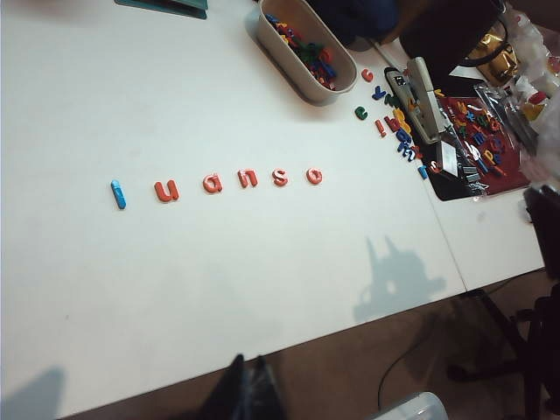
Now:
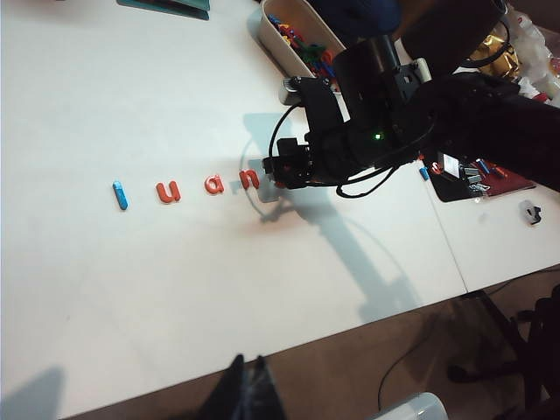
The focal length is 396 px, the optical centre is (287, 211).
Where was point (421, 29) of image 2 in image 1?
[419, 28]
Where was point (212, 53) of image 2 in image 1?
[210, 53]
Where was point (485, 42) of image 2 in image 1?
[483, 41]
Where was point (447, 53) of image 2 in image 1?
[446, 52]
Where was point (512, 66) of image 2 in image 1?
[510, 65]
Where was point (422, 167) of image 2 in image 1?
[420, 166]
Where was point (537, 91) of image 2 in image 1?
[536, 90]
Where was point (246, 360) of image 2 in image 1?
[246, 359]
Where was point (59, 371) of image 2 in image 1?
[58, 371]
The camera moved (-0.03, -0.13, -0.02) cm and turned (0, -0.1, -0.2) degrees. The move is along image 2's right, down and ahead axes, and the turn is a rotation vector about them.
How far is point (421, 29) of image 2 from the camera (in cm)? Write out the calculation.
Same point in image 1: (419, 28)
Lens distortion: small
Without the rotation = (419, 28) rotated by (0, 0.1, 0.2) degrees = (420, 28)
Shift in x = 420 − 421 = -1 px, too small to triangulate
Depth by eye ≈ 81.8 cm
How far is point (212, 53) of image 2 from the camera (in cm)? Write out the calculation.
Same point in image 1: (210, 53)
Lens distortion: small
Without the rotation = (210, 53) rotated by (0, 0.1, 0.2) degrees = (211, 53)
Shift in x = 211 − 212 = -1 px, too small to triangulate
Depth by eye ≈ 57.1 cm
